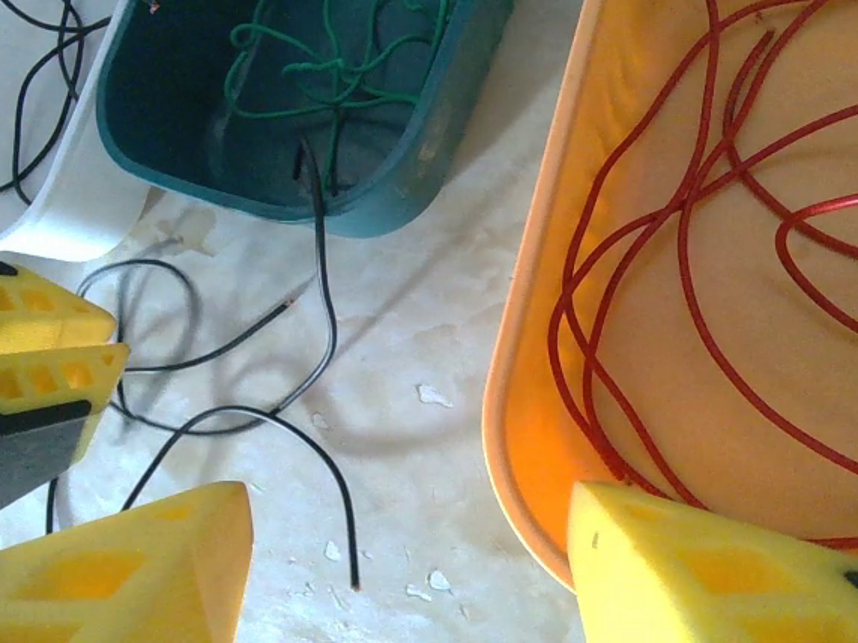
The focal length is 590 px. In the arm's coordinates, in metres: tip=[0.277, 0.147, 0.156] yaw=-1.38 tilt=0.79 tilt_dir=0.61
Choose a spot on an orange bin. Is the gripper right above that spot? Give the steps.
Orange bin: pixel (541, 311)
Where the gripper would land: (514, 481)
Error right in the picture ≈ 0.008 m
Error up in the picture ≈ 0.050 m
Picture right, in the arm's axes = (cos(yaw), sin(yaw)) = (cos(-1.38), sin(-1.38)) = (0.190, -0.982)
Picture up, in the arm's axes = (-sin(yaw), cos(yaw)) = (0.982, 0.190)
Move = error right × picture right + error up × picture up = 0.008 × (0.190, -0.982) + 0.050 × (0.982, 0.190) = (0.051, 0.002) m
Target = tip + move = (0.277, 0.147) + (0.051, 0.002) = (0.328, 0.149) m
Length of the move = √(0.051² + 0.002²) = 0.051 m
Lined up (within 0.02 m)? 0.051 ≥ 0.02, so no
